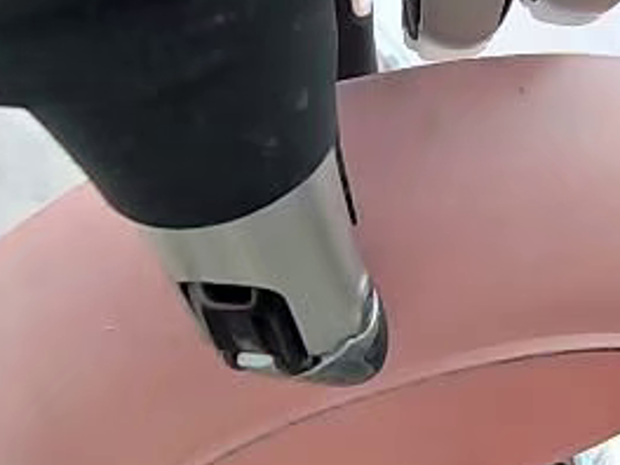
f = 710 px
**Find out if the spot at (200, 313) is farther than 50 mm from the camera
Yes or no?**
Yes

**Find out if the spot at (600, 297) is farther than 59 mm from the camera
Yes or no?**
Yes

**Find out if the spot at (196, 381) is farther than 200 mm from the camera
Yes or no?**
No

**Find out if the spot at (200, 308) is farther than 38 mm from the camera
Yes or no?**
Yes

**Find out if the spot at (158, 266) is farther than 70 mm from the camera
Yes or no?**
Yes

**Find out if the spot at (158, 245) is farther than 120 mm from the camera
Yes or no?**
No

